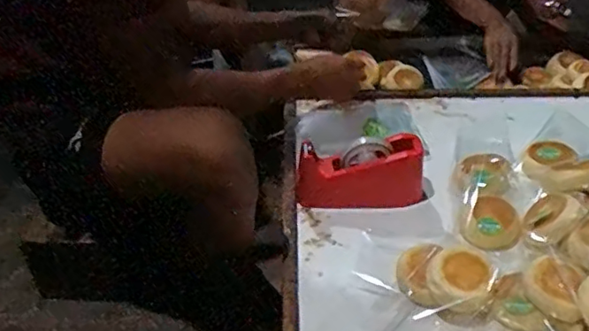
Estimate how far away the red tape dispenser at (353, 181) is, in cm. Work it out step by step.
Edge pixels: (296, 171), (422, 171)
Actual size: about 20.3 cm
Apparent size = 422 - 296 = 126 px
Focal length: about 580 px
Distance from the camera = focal length * actual size / apparent size = 580 * 20.3 / 126 = 93.4 cm
